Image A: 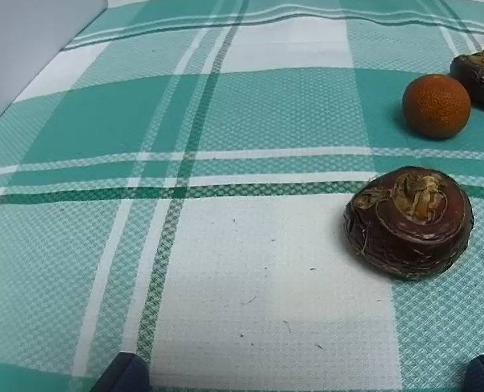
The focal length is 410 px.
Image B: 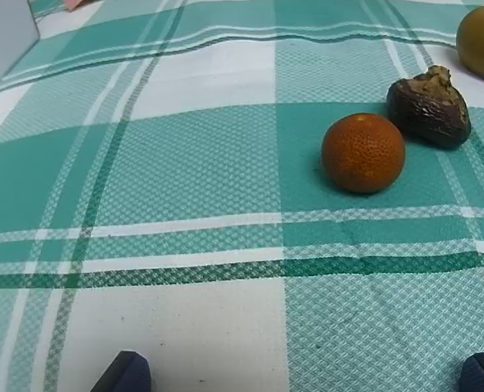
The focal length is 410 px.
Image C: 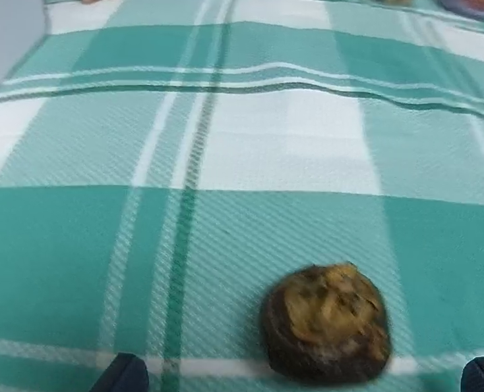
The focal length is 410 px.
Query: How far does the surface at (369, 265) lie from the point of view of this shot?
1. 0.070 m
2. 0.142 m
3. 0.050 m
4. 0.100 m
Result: 2
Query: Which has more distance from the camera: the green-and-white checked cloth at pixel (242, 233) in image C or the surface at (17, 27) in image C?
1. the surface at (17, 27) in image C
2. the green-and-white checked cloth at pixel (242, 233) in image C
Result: 1
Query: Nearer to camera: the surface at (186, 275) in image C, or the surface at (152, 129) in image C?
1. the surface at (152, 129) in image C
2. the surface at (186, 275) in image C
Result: 2
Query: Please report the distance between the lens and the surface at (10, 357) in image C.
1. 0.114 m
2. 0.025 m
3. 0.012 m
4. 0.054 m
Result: 1
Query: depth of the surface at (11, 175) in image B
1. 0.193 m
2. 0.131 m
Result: 1
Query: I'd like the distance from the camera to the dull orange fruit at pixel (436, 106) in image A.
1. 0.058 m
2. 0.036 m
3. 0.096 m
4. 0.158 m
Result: 4
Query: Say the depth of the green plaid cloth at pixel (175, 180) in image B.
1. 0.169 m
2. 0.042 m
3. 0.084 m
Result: 1
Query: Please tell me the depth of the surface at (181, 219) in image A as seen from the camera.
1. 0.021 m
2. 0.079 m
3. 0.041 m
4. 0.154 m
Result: 4
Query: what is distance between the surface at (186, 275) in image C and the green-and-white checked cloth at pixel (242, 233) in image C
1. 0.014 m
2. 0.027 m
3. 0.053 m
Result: 2
